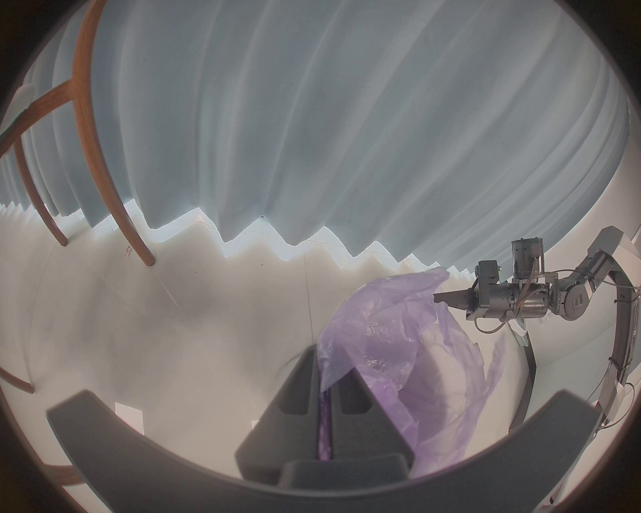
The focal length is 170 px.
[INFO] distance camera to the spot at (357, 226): 510 millimetres
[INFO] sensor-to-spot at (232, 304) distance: 354 millimetres
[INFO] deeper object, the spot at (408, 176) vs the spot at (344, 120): the spot at (408, 176)
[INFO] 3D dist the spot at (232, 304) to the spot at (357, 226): 396 millimetres
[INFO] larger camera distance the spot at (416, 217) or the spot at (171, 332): the spot at (416, 217)
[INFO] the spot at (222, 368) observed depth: 277 millimetres
